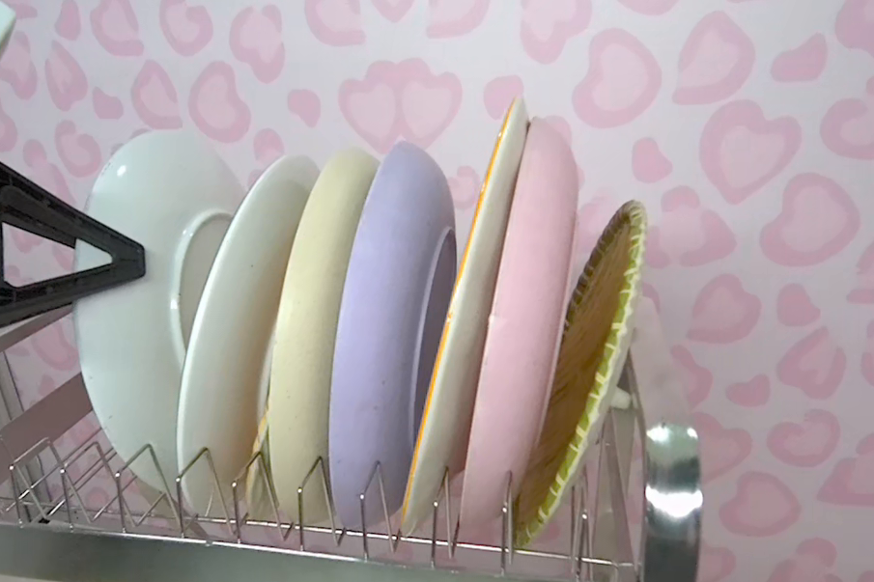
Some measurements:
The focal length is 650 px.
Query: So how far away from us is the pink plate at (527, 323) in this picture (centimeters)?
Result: 25.0 centimeters.
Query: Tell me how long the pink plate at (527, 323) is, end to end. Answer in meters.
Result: 0.167 meters.
